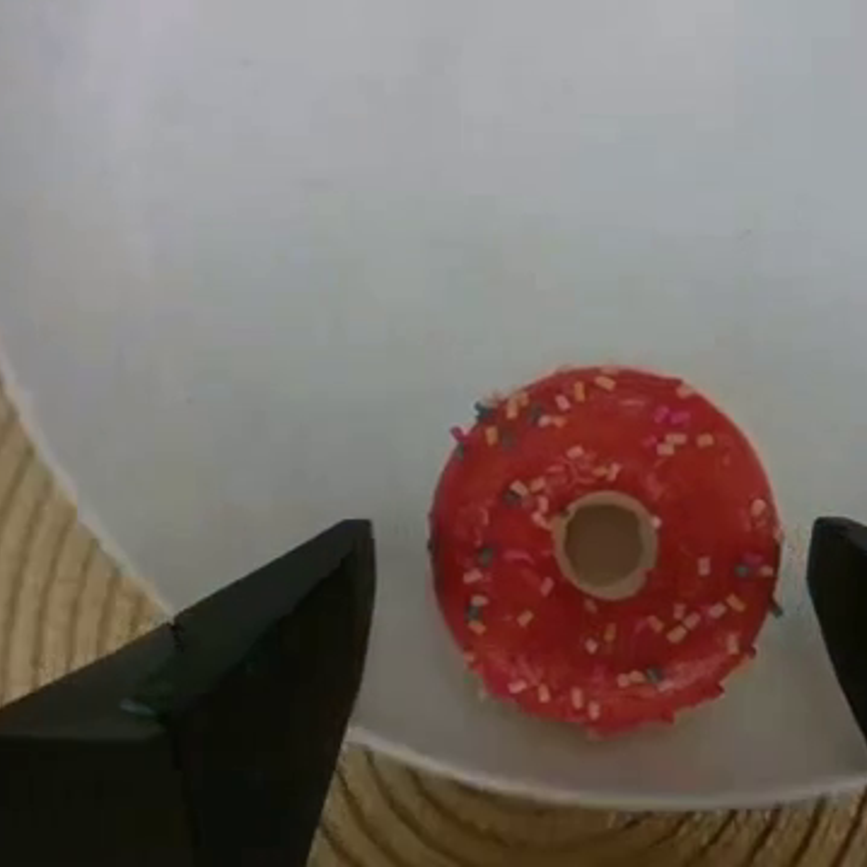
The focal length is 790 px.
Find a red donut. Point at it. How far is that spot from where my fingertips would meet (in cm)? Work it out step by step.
Where the fingertips would meet: pixel (614, 567), depth ≈ 10.9 cm
Red donut: pixel (602, 452), depth ≈ 10.3 cm
Forward = object depth - fingertip depth = 10.3 - 10.9 = -0.6 cm
Right of the fingertips ≈ -0.2 cm
Down from the fingertips ≈ -1.6 cm
Distance = √(forward² + right² + down²) = √((-0.6)² + (-0.2)² + (-1.6)²) = 1.7 cm
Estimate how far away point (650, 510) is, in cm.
10.3
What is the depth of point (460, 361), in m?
0.127
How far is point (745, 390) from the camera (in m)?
0.123
